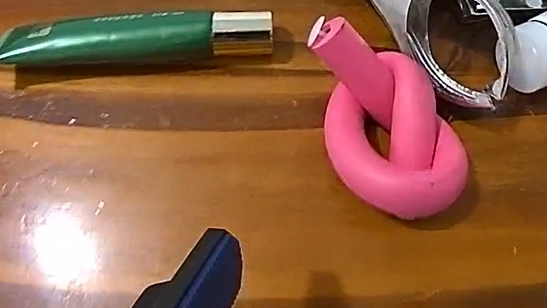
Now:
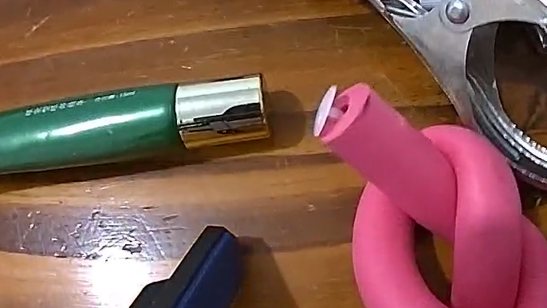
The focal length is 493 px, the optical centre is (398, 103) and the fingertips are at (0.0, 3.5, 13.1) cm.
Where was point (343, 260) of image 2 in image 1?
[314, 138]
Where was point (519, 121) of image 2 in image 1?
[442, 64]
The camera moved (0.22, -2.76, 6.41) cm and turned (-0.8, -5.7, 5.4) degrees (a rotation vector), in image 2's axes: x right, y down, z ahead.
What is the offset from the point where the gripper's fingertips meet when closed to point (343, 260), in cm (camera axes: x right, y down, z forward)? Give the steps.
Same point in image 1: (314, 138)
Lens distortion: small
Corrected for the turn = (314, 138) rotated by (0.8, 5.7, -5.4) degrees = (367, 136)
Shift in y = 136 - 260 = -124 px
Pixels from centre = 136 - 103 = 33 px
Depth = (focal length × move down - pixels from centre × move ahead) / shift = (493 × (-2.76) - 33 × 6.41) / (-124) = (-1360.68 - 211.53) / (-124) = -1572.21 / (-124) = 12.7 cm
Right of the camera ≈ -1.5 cm
Down from the camera ≈ 4.2 cm
From the fingertips = (right, down, depth) - fingertips = (-1.5, 4.2, 12.7) - (0.0, 3.5, 13.1) = (-1.5, 0.7, -0.4) cm
If I closed now, would that point be between the fingertips? yes
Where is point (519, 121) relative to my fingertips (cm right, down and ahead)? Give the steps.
Same point in image 1: (442, 64)
Lens distortion: small
Corrected for the turn = (442, 64) rotated by (0.8, 5.7, -5.4) degrees = (488, 50)
Shift in y = 50 - 121 = -71 px
Pixels from centre = 50 - 103 = -53 px
Depth = (focal length × move down - pixels from centre × move ahead) / shift = (493 × (-2.76) - (-53) × 6.41) / (-71) = (-1360.68 - (-339.73)) / (-71) = -1020.95 / (-71) = 14.4 cm
Right of the camera = (x - centre x) × depth / focal length = (519 - 398) × 14.4 / 493 = 3.5 cm
Down from the camera = (y - centre y) × depth / focal length = (121 - 103) × 14.4 / 493 = 0.5 cm
From the fingertips = (right, down, depth) - fingertips = (3.5, 0.5, 14.4) - (0.0, 3.5, 13.1) = (3.5, -3.0, 1.3) cm
If I closed now, would that point be between the fingertips? no
